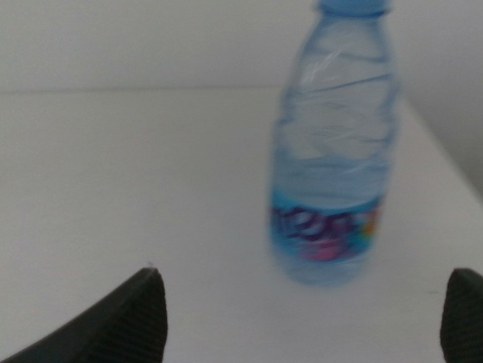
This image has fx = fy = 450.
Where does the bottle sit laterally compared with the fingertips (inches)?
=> Right: 0.8 inches.
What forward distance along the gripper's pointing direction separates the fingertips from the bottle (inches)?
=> About 4.4 inches.
